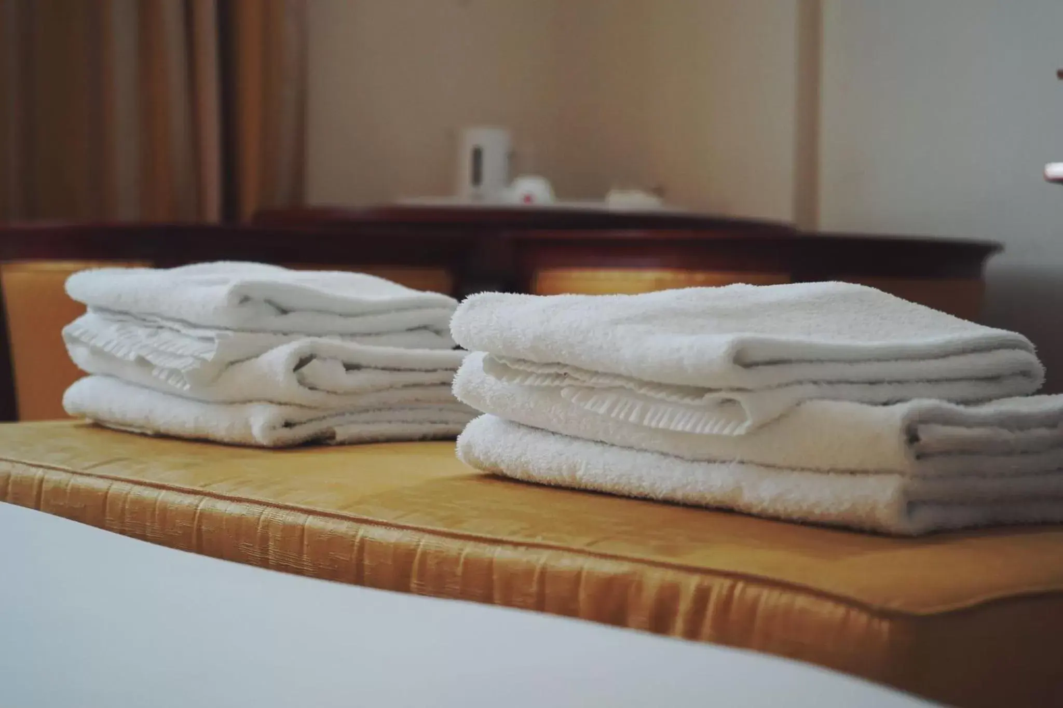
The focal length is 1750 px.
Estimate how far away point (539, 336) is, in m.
1.181
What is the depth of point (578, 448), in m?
1.191
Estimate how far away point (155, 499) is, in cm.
125.1
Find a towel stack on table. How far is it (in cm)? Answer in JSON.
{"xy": [263, 355], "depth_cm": 138.1}
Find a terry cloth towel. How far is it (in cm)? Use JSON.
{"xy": [740, 350], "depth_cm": 107.6}
